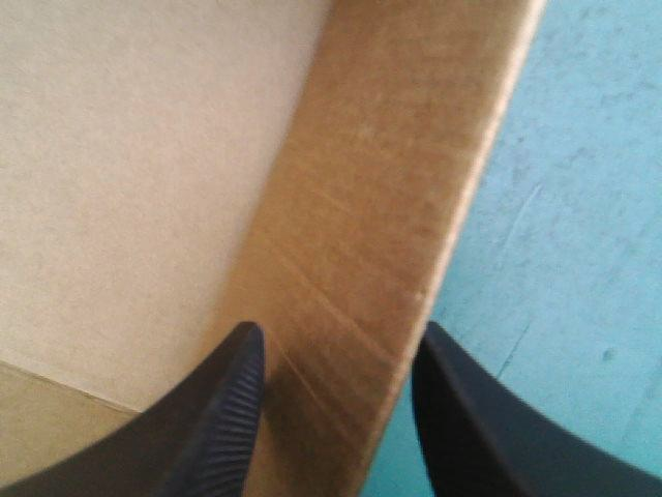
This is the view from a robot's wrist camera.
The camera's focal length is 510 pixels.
Point (196, 113) sits 0.19 m from the camera.
Along the camera's viewing axis, point (424, 416) is 0.11 m out.
From the lens, point (564, 15) is about 0.18 m away.
